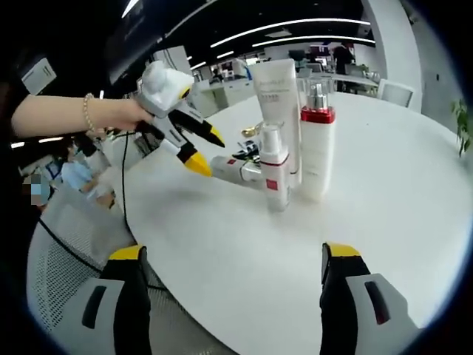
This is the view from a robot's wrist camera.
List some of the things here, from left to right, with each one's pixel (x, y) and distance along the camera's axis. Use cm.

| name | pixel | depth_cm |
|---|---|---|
| white squeeze tube | [273, 153] | 16.0 |
| white squeeze tube | [275, 85] | 15.7 |
| white office chair | [303, 72] | 161.2 |
| white office chair | [315, 67] | 267.4 |
| white bottle with red collar | [318, 118] | 13.6 |

